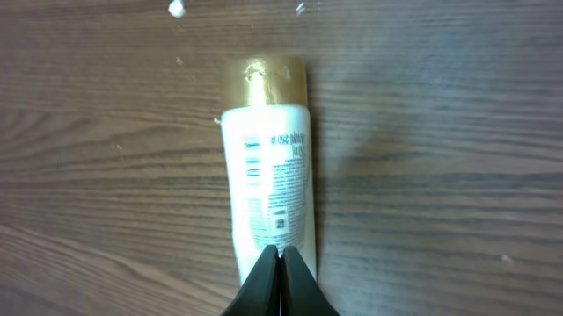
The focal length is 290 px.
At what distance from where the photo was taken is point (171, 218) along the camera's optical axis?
22.4 centimetres

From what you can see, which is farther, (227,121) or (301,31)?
(301,31)

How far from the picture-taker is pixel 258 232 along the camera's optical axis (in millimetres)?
140

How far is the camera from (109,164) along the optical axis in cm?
23.8

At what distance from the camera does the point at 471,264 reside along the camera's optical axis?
159 mm

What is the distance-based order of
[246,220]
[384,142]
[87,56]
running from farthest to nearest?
1. [87,56]
2. [384,142]
3. [246,220]

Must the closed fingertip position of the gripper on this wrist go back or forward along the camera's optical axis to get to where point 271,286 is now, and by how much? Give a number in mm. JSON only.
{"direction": "back", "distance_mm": 27}

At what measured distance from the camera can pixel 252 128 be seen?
0.452 feet

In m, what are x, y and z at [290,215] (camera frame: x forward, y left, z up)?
(0.141, -0.006, -0.029)

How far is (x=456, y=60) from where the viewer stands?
0.492 feet

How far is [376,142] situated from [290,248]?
0.103m

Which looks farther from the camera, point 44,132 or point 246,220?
point 44,132

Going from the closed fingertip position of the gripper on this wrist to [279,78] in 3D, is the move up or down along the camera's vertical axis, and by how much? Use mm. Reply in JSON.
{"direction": "up", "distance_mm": 73}

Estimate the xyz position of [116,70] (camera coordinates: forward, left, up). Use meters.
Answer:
(0.224, 0.128, 0.068)

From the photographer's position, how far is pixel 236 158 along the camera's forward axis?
14.4 centimetres

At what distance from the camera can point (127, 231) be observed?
24.1 cm

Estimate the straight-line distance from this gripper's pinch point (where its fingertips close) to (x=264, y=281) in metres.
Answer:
0.027

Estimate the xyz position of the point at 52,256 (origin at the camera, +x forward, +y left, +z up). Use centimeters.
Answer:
(27.9, 22.4, -9.9)

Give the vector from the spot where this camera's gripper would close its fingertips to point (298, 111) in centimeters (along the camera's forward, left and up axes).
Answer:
(5.0, -1.0, 5.8)

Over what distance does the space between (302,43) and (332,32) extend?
19 millimetres

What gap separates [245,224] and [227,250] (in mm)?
79

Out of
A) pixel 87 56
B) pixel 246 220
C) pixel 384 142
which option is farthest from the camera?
pixel 87 56

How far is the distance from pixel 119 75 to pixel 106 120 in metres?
0.039

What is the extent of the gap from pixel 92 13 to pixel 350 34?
0.203m

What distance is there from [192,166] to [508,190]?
19.6 centimetres

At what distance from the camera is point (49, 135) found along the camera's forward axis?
25.8 cm

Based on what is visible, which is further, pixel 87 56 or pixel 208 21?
pixel 87 56
